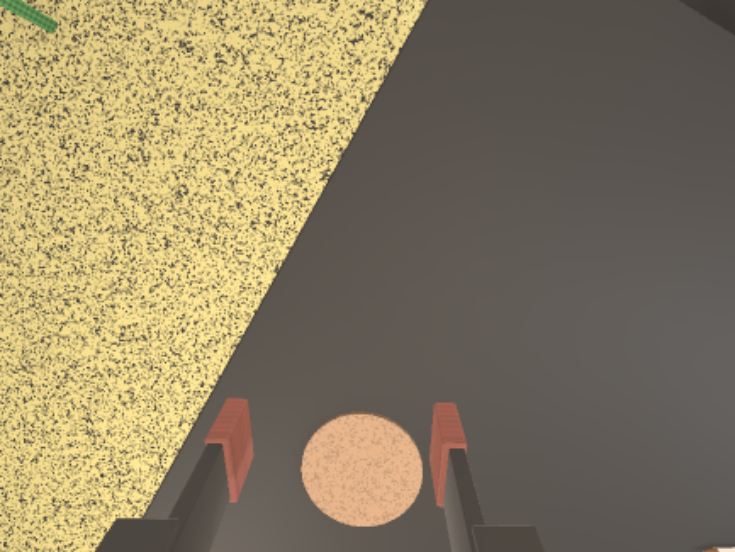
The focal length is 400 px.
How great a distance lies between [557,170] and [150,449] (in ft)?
4.072

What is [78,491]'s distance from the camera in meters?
1.151

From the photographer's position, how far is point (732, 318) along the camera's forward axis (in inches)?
11.10

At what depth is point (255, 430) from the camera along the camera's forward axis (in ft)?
1.043

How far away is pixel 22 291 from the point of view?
1077mm

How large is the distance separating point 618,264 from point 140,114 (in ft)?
3.584

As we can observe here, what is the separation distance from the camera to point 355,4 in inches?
36.36

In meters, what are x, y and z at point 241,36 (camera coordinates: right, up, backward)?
(-0.296, 0.566, -0.950)

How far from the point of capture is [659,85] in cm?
26.4

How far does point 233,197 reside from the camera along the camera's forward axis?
100.5 cm

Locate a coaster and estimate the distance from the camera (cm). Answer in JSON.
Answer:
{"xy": [362, 469], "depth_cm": 31.2}

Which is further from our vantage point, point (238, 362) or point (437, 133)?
point (238, 362)

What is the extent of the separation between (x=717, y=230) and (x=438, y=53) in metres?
0.227

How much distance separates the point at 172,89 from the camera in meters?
0.978

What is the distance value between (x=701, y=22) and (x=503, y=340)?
0.805 feet

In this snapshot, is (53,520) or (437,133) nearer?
(437,133)

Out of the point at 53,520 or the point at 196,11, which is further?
the point at 53,520

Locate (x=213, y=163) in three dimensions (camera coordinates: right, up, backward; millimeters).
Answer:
(-381, 277, -997)
